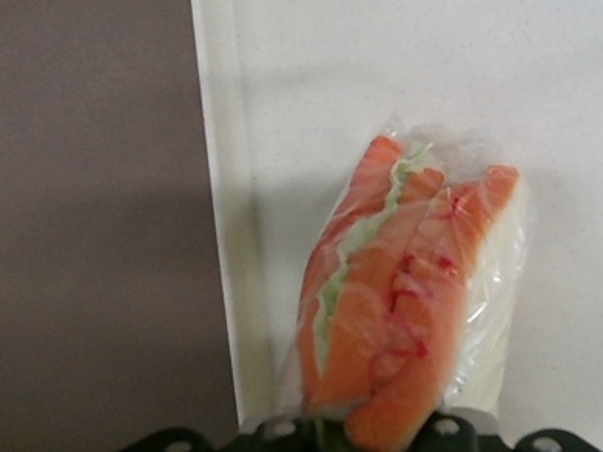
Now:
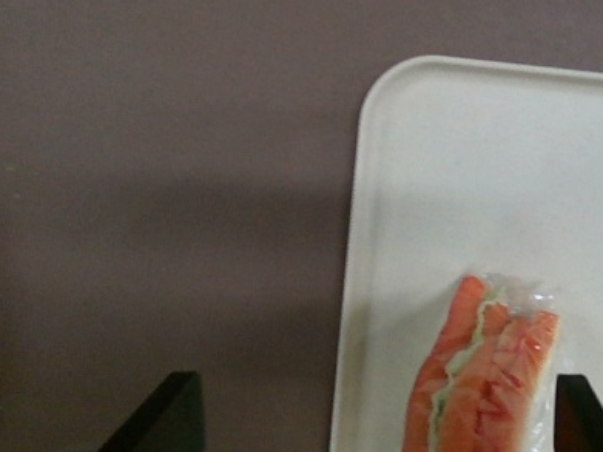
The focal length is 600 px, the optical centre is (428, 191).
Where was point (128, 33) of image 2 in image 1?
out of view
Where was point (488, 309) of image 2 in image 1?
[410, 175]
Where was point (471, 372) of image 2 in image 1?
[378, 245]
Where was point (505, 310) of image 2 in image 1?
[437, 177]
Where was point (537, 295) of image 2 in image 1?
[482, 145]
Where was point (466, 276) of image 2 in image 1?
[376, 138]
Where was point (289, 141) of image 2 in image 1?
out of view
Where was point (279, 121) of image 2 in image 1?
out of view
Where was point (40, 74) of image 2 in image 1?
out of view
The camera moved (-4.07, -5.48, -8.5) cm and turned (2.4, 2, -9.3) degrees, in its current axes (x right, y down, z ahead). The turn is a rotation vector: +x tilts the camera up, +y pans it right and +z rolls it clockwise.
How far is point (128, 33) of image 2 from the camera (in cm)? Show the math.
In image 1: out of view, so can't triangulate
Depth ≈ 29.4 cm
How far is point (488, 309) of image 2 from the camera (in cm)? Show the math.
In image 1: (410, 175)
Lens distortion: small
With the camera's turn undone = (410, 175) rotated by (-2.4, -2, 9.3) degrees = (390, 196)
Disparity in y = 196 − 309 = -113 px
Pixels from centre = 196 − 191 = 5 px
Depth = (focal length × move down − pixels from centre × move ahead) ÷ disparity = (600 × (-5.48) − 5 × (-8.5)) ÷ (-113) = (-3288 − (-42.5)) ÷ (-113) = -3245.5 ÷ (-113) = 28.7 cm
